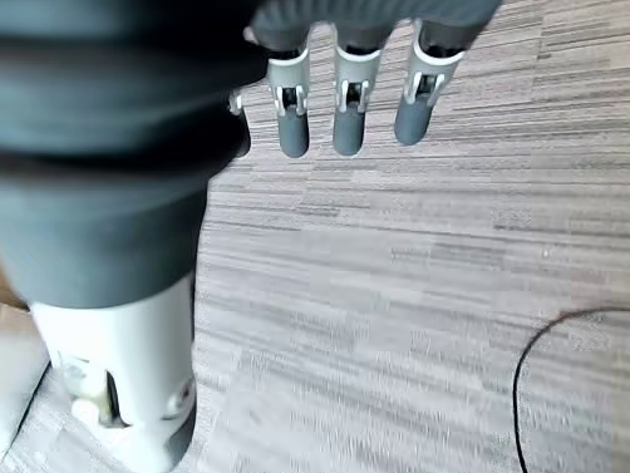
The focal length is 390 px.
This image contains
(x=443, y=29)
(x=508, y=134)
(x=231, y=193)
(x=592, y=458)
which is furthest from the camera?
(x=231, y=193)

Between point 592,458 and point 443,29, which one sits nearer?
point 443,29

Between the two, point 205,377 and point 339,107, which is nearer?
point 339,107

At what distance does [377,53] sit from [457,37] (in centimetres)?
3.1

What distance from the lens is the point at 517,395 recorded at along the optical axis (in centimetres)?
57.9

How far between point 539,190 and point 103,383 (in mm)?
741

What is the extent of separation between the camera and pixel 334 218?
2.773 ft

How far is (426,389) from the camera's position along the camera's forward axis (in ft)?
2.07

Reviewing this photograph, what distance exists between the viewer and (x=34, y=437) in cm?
93.8

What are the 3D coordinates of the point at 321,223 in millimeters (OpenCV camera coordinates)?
(15, -27, 852)

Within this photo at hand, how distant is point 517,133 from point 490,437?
50.1 centimetres

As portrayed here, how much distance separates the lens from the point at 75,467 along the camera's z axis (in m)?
0.85

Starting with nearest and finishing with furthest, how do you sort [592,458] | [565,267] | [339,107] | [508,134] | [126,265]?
[126,265] < [339,107] < [592,458] < [565,267] < [508,134]

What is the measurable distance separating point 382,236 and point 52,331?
2.397ft

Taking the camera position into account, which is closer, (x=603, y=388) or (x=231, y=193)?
(x=603, y=388)

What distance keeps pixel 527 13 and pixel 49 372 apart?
1.44 meters

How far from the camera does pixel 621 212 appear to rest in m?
0.62

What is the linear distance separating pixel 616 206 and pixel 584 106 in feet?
0.64

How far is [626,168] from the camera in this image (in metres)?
0.64

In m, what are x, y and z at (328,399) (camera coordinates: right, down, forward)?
(0.021, 0.279, 0.687)

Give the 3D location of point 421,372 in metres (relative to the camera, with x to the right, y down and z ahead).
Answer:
(0.164, 0.212, 0.645)

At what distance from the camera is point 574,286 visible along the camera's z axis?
1.987ft

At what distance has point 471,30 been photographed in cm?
10.8
